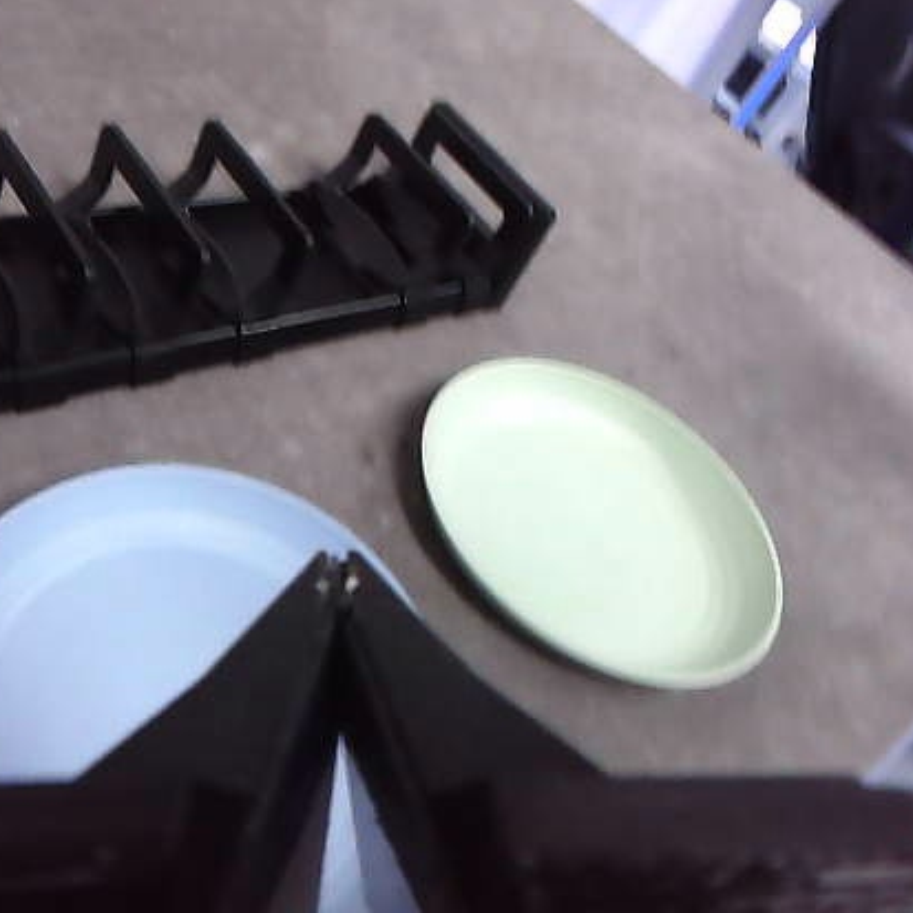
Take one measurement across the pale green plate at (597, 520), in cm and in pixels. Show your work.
Actual size ≈ 20.2 cm
Edges: (438, 396), (766, 651)
Apparent size = √((766 − 438)² + (651 − 396)²) = 415 px
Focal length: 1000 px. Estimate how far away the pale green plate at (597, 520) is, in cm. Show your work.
Distance = focal length × actual size ÷ apparent size = 1000 × 20.2 ÷ 415 = 48.7 cm
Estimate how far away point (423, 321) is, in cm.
60.4
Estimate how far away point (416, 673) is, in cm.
9.6
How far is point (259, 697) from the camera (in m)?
0.092
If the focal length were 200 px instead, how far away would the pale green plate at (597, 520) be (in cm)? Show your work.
Distance = focal length × actual size ÷ apparent size = 200 × 20.2 ÷ 415 = 9.7 cm
